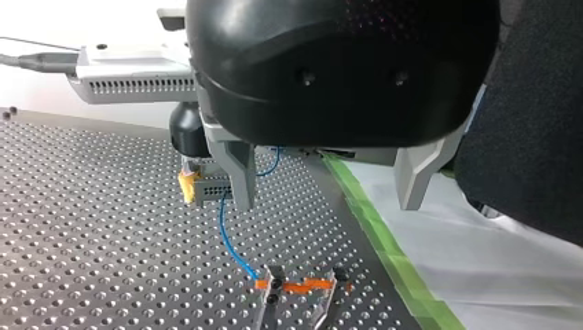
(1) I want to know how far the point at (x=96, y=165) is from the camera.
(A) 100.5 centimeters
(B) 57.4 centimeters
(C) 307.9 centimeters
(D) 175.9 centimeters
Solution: (B) 57.4 centimeters
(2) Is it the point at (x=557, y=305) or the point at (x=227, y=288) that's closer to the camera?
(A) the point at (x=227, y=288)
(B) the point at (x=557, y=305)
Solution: (A) the point at (x=227, y=288)
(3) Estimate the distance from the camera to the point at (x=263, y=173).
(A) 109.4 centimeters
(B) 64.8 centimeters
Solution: (B) 64.8 centimeters
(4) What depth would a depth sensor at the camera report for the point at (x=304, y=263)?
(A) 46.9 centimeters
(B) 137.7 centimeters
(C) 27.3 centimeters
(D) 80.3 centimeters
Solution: (A) 46.9 centimeters
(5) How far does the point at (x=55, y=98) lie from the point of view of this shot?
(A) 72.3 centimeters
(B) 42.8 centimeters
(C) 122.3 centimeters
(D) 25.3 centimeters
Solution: (A) 72.3 centimeters
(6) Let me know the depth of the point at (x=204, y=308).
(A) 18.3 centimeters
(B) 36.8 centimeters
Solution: (B) 36.8 centimeters
